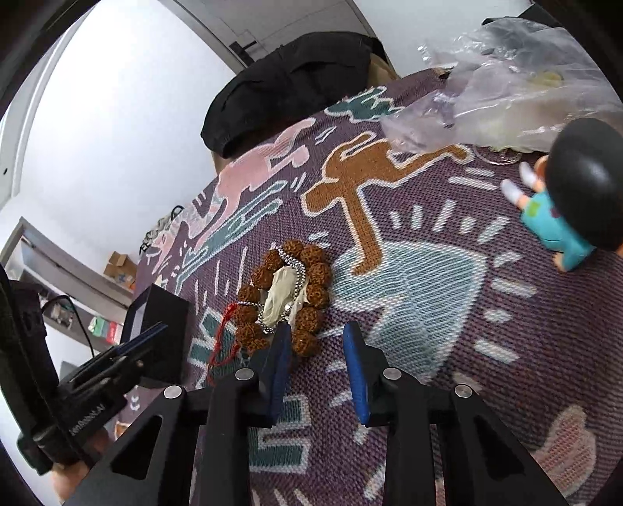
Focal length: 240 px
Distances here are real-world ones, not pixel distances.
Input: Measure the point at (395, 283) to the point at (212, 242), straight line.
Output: ~279 mm
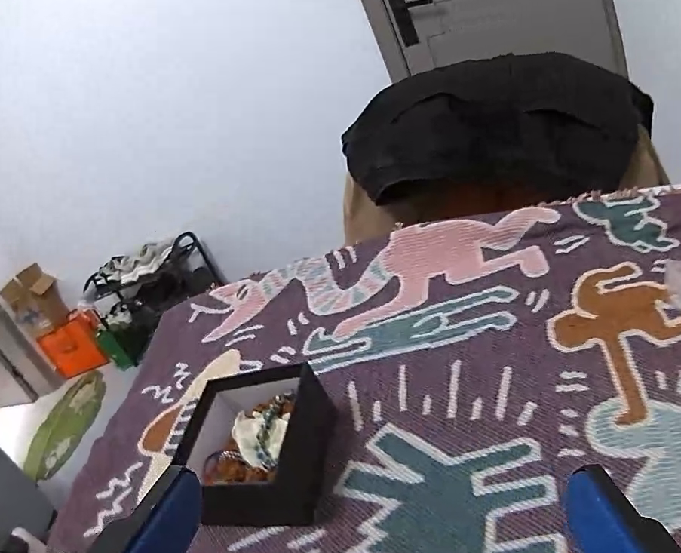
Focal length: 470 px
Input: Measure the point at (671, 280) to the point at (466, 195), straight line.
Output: ~449 mm
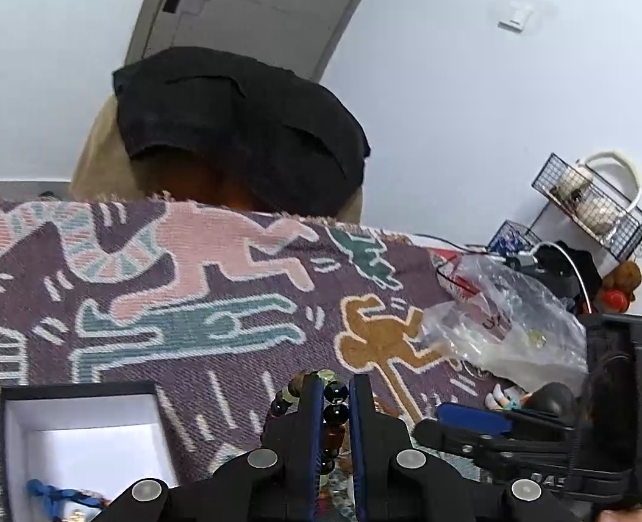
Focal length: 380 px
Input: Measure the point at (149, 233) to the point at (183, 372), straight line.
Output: ~170 mm
